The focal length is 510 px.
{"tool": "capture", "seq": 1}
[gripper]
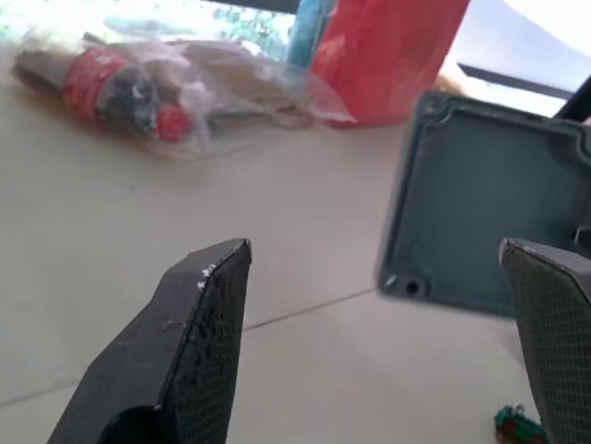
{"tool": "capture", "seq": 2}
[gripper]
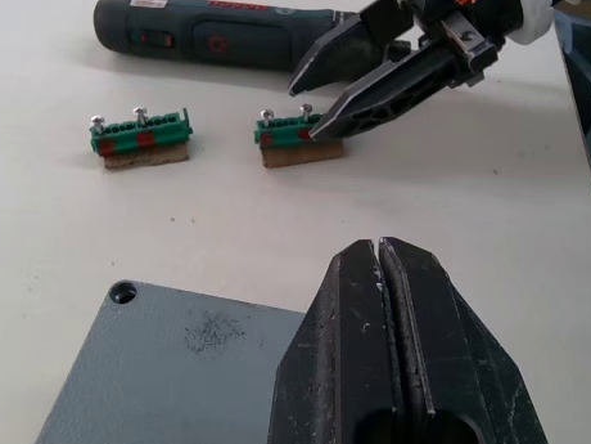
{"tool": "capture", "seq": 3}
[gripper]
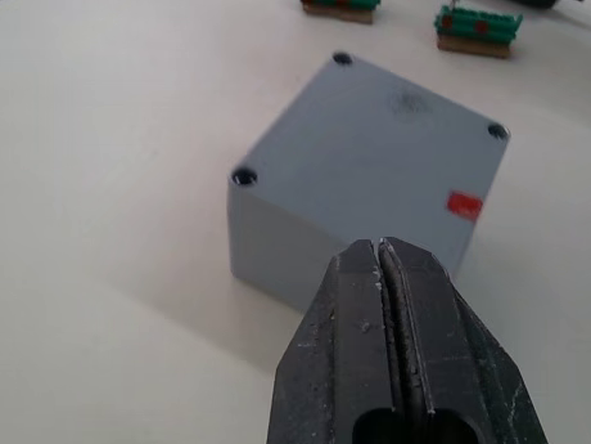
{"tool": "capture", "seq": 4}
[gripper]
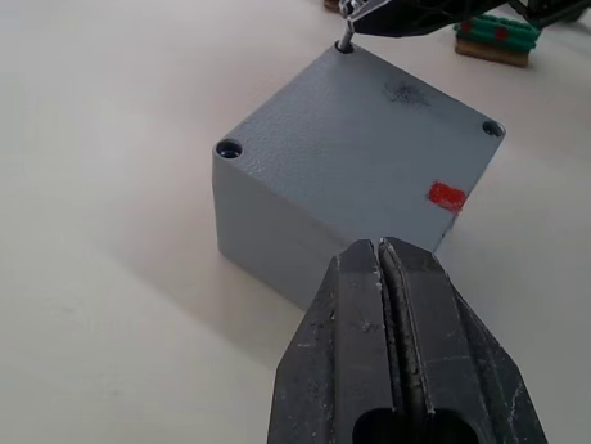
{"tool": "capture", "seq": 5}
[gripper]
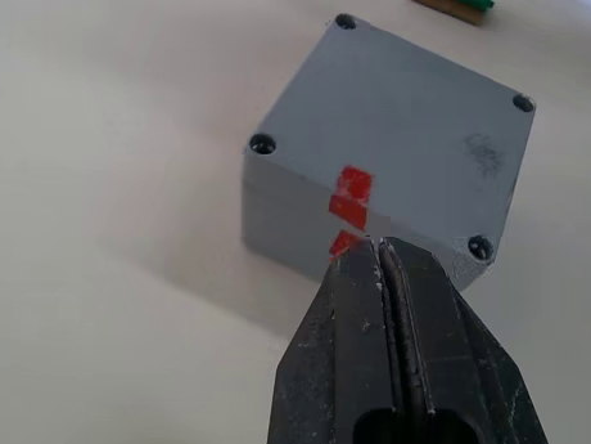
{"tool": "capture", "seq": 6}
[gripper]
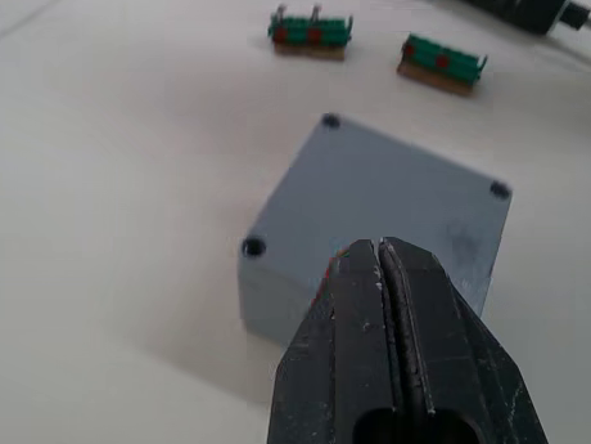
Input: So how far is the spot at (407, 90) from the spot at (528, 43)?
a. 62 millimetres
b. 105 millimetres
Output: b.
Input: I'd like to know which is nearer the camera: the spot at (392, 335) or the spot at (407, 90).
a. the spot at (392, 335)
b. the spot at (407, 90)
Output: a.
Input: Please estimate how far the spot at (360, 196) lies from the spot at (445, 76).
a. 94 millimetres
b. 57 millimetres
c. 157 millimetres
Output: c.
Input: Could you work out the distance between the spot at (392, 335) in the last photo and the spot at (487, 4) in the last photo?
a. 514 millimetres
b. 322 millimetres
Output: b.
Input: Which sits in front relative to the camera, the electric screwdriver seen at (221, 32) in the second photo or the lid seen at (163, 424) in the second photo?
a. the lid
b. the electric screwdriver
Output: a.
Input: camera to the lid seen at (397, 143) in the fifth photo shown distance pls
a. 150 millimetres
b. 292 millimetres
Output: a.
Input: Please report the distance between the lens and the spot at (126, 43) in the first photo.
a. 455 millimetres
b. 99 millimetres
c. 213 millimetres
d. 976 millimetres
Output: a.
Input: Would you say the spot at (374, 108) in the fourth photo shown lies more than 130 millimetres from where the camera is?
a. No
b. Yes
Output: b.
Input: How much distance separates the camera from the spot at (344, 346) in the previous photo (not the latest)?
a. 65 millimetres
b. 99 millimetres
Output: a.
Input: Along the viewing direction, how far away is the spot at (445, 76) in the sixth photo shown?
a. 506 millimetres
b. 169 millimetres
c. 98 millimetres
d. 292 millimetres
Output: d.
